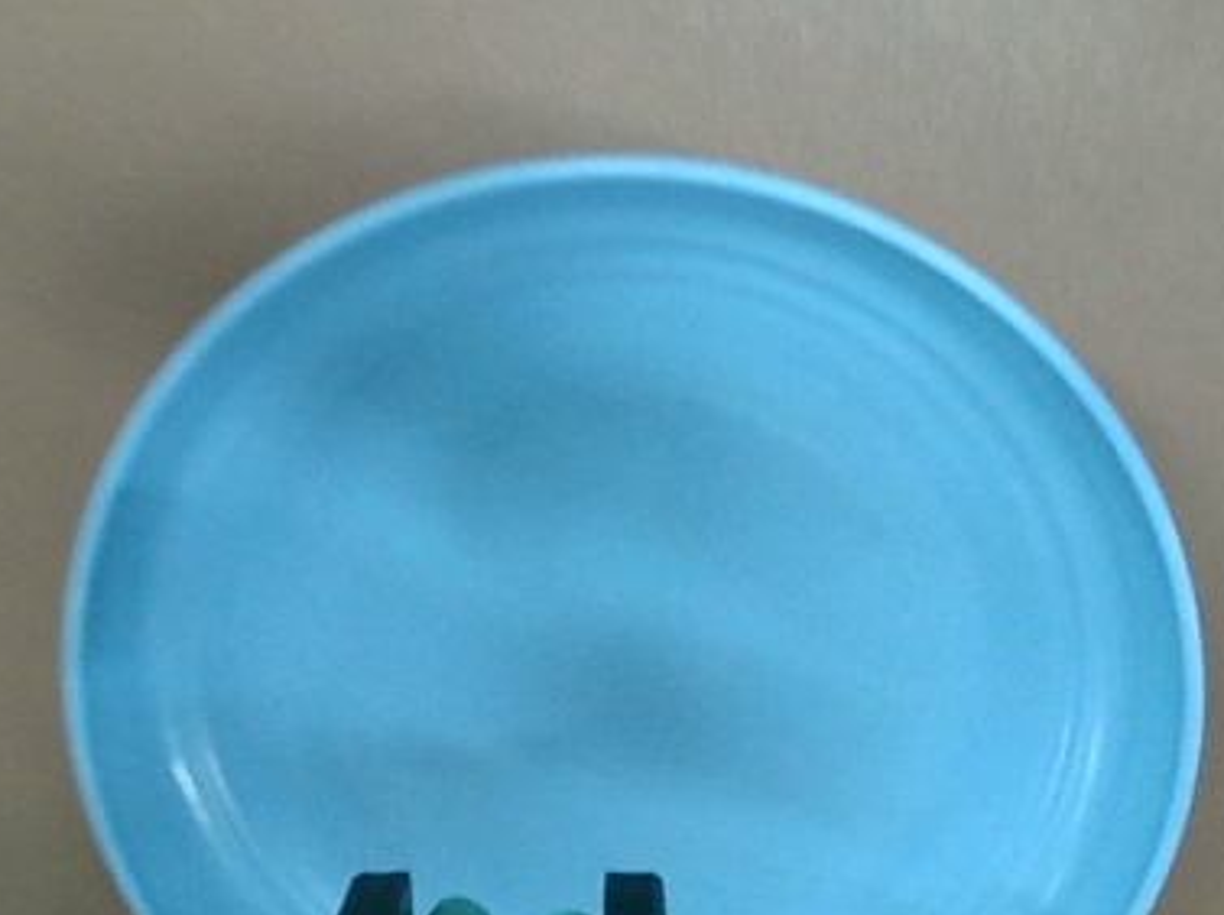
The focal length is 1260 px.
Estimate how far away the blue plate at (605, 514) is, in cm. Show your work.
Physical size ≈ 19.2 cm
Edges: (83, 536), (1198, 672)
Size in pixels = √((1198 − 83)² + (672 − 536)²) = 1123 px
Depth = focal length × physical size ÷ size in pixels = 1260 × 19.2 ÷ 1123 = 21.5 cm
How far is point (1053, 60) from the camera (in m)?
0.211
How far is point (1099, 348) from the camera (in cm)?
22.4
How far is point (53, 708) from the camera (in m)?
0.259
